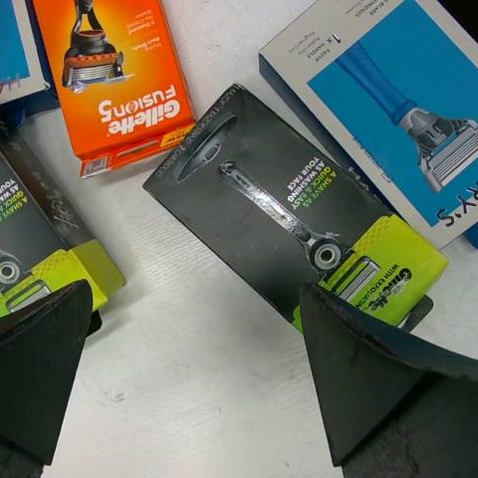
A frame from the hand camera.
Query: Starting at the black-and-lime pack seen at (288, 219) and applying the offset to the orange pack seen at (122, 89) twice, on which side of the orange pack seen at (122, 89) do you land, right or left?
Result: left
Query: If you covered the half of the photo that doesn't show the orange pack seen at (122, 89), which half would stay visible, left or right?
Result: left
